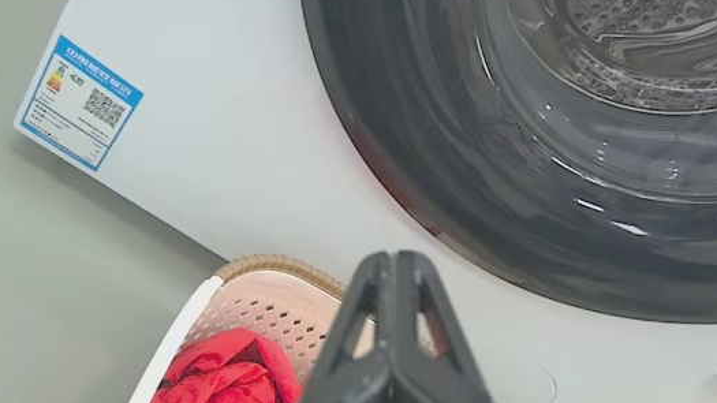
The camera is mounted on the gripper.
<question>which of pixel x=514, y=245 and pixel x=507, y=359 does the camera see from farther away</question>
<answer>pixel x=507, y=359</answer>
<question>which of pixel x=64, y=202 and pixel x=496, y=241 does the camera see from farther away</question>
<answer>pixel x=64, y=202</answer>
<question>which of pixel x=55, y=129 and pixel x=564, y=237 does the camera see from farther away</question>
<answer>pixel x=55, y=129</answer>
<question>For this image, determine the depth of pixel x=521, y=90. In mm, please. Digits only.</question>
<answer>442</answer>
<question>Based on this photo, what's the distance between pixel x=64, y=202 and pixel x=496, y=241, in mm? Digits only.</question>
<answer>371</answer>
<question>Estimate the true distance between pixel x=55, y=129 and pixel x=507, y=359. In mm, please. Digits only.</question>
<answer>440</answer>
